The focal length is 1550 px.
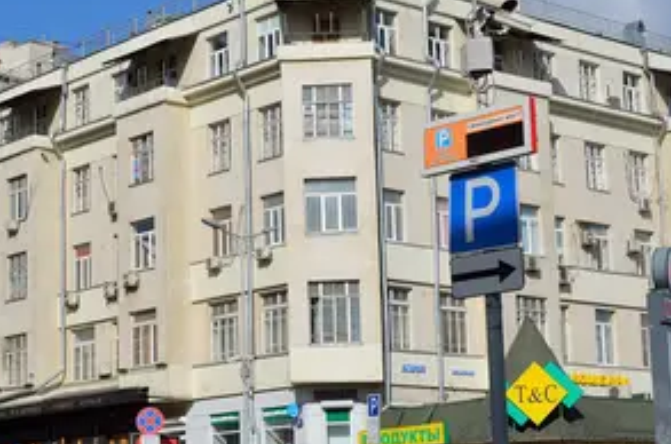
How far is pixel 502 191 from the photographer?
1305 cm

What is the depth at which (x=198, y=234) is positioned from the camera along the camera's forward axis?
49351mm

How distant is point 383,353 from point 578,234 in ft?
35.2

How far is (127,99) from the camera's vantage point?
2041 inches

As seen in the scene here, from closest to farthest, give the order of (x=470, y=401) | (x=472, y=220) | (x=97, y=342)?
(x=472, y=220)
(x=470, y=401)
(x=97, y=342)

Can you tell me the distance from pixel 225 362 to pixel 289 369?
3372 mm

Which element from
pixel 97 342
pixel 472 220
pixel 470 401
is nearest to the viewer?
pixel 472 220

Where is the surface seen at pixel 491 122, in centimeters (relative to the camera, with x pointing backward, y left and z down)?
(-1311, -130, -83)

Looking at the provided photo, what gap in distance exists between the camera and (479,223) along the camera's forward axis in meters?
13.1

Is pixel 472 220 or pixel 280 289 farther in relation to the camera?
pixel 280 289

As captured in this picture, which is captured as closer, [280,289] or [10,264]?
[280,289]

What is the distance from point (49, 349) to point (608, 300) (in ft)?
63.0

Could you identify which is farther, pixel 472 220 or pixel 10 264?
pixel 10 264

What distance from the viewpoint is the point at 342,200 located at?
46.4 meters

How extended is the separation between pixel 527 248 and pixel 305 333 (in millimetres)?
9472

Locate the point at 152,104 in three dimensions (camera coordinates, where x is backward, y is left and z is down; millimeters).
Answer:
(-49783, 5897, -3802)

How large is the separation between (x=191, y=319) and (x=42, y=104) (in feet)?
39.4

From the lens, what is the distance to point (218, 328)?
48.3m

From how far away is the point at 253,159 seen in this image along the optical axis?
47.7 m

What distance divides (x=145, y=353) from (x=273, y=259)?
20.2ft

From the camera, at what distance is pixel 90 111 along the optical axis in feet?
177

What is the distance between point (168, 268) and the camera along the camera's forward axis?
4876 centimetres

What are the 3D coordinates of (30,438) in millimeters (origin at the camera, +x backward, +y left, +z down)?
(-54257, 10727, 7636)
